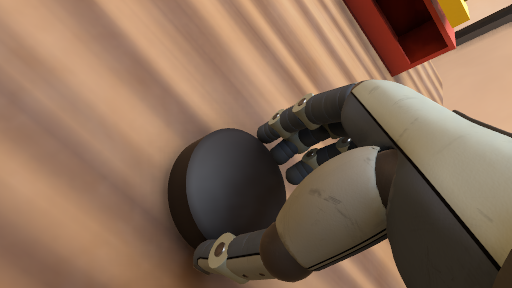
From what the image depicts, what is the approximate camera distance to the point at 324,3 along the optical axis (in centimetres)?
35.0

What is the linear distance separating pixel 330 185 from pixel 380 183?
0.040 feet

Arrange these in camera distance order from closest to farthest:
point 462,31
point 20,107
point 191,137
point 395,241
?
point 395,241, point 20,107, point 191,137, point 462,31

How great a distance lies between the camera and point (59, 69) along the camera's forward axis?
134 millimetres

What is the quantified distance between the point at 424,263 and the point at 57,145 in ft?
0.435

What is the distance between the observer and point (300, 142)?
0.176 metres

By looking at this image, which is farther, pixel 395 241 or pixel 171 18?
pixel 171 18

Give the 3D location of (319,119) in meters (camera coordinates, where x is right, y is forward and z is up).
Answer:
(0.029, 0.141, 0.011)

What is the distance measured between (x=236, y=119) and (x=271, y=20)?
113 mm

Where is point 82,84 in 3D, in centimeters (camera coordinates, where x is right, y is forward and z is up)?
(-7.8, 13.9, 2.7)

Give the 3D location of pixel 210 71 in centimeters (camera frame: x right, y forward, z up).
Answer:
(-2.9, 19.6, 4.6)

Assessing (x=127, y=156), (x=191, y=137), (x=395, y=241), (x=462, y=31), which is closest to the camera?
(x=395, y=241)

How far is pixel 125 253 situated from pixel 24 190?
4.5cm

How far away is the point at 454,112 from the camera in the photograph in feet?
0.287

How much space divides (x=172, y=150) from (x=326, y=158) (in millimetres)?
82

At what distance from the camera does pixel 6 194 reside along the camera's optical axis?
0.109 meters

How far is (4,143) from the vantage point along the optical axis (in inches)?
4.47

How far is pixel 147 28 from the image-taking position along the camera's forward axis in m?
0.173

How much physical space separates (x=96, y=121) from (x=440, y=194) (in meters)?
0.134

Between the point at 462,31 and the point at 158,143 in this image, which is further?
the point at 462,31

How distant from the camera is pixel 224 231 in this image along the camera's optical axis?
0.140 m

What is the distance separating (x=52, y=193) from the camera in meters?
0.119

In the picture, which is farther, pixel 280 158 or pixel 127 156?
pixel 280 158
